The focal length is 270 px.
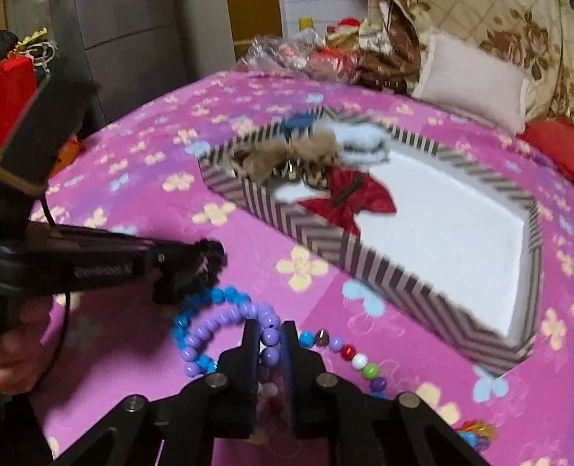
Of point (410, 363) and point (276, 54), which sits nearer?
point (410, 363)

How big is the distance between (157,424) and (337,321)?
131 millimetres

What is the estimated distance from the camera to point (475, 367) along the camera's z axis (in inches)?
5.07

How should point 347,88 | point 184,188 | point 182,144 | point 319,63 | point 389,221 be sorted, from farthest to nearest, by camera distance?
point 319,63 > point 347,88 > point 182,144 > point 184,188 > point 389,221

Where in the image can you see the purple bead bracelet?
(229, 319)

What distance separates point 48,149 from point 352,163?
0.966 feet

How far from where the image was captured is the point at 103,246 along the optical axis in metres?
0.099

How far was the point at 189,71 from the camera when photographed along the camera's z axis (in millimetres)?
1524

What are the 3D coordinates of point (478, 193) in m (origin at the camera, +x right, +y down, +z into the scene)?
(0.240, -0.055, 0.268)

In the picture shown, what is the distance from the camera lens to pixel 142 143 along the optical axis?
0.433m

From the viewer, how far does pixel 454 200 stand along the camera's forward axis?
25.8 cm

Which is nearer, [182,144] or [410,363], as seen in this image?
[410,363]

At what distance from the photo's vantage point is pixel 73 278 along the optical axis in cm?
8.2

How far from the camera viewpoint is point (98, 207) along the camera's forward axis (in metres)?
0.283

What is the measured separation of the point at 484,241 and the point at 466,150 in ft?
0.815

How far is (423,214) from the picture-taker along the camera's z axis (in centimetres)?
24.1

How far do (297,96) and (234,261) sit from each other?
0.513 meters

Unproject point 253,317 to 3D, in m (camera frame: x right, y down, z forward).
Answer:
(-0.021, 0.052, 0.159)
